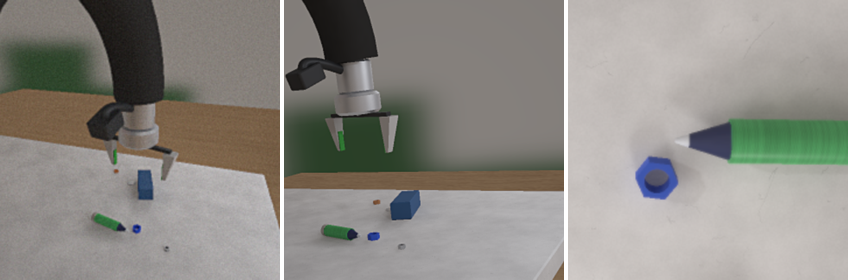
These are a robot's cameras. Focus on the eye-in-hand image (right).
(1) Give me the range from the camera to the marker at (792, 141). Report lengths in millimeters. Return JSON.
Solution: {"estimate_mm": 231}
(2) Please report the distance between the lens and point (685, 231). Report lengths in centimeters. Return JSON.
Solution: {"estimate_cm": 25.8}
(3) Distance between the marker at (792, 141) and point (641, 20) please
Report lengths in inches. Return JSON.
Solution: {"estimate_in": 3.0}
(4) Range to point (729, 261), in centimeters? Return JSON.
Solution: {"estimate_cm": 26.5}
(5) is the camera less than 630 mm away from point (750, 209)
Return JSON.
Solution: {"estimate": true}
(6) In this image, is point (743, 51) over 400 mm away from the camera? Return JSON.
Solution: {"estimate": false}
